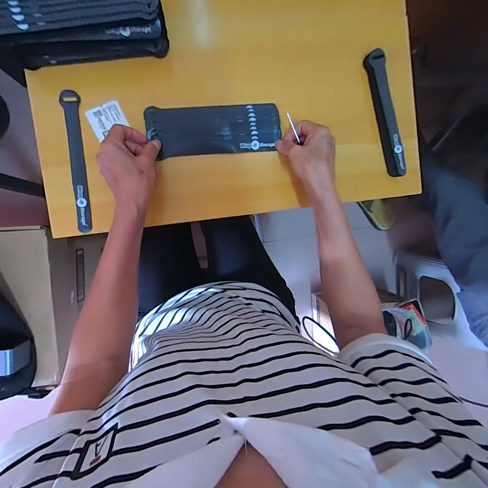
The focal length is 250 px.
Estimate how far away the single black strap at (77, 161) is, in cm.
36.3
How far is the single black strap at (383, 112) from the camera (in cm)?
40.9
